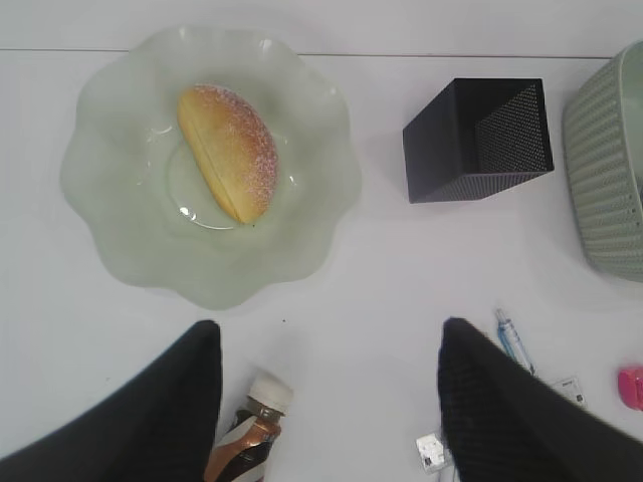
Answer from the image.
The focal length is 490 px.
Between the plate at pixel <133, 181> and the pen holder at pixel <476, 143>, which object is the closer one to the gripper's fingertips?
plate
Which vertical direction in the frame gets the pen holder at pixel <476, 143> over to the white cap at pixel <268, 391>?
down
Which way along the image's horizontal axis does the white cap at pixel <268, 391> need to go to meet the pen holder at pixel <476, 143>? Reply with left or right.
right
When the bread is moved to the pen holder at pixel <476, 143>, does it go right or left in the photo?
right
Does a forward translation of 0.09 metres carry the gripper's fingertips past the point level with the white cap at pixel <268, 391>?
no
